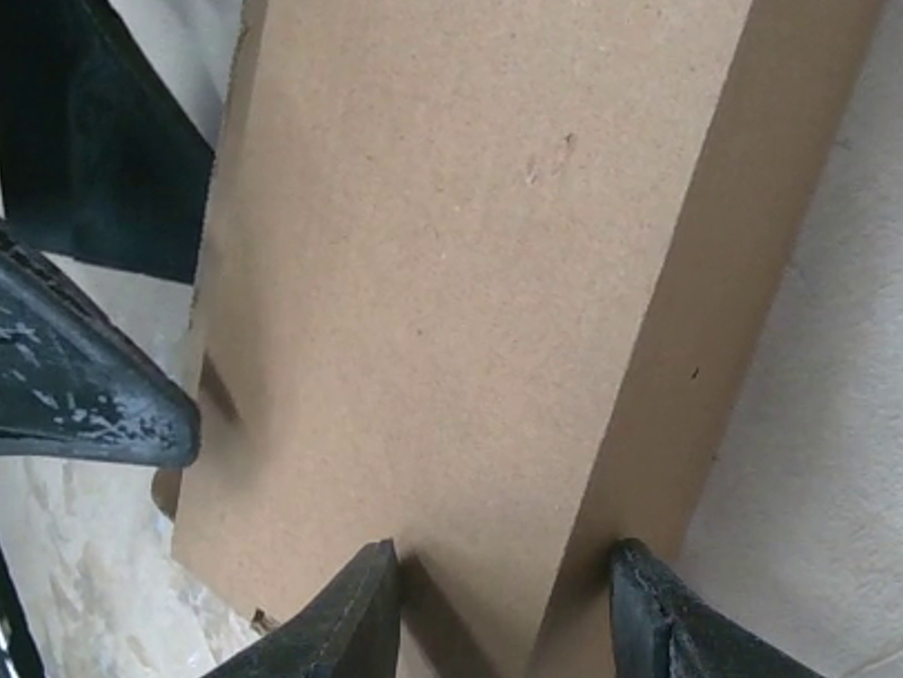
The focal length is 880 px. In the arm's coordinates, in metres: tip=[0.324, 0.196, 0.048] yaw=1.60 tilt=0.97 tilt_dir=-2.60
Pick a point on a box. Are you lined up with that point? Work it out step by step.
Box: pixel (523, 152)
Going straight down, the gripper lands at: (515, 557)
Gap right in the picture ≈ 0.012 m
Gap up in the picture ≈ 0.063 m
Picture right, in the arm's axes = (cos(yaw), sin(yaw)) = (cos(1.60), sin(1.60)) = (-0.029, 1.000)
Picture up, in the arm's axes = (-sin(yaw), cos(yaw)) = (-1.000, -0.029)
Move = gap right * picture right + gap up * picture up = 0.012 * (-0.029, 1.000) + 0.063 * (-1.000, -0.029) = (-0.063, 0.010) m
New position = tip + move = (0.324, 0.196) + (-0.063, 0.010) = (0.261, 0.206) m
Length of the move = sqrt((-0.063)^2 + 0.010^2) = 0.064 m
Lined up (within 0.02 m)? 0.064 >= 0.02, so no
